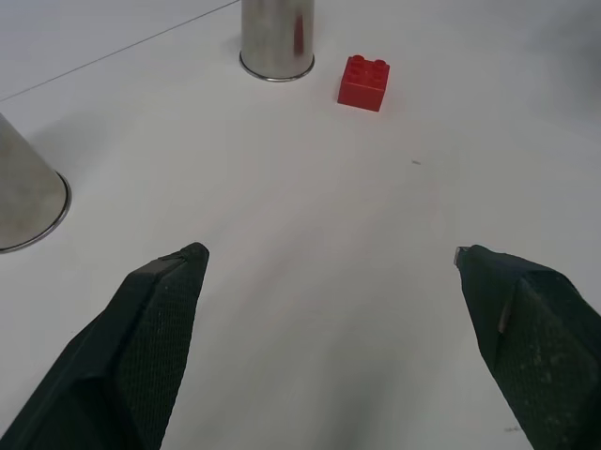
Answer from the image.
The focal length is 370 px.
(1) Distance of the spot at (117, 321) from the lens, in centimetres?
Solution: 6.4 centimetres
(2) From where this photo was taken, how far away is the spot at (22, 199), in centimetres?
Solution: 18.3 centimetres
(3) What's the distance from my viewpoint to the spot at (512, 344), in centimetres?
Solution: 7.5 centimetres
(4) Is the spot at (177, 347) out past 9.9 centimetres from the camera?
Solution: No
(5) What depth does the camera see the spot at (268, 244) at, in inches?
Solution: 7.7 inches
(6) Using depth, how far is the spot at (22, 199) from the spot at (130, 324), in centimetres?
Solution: 16.6 centimetres
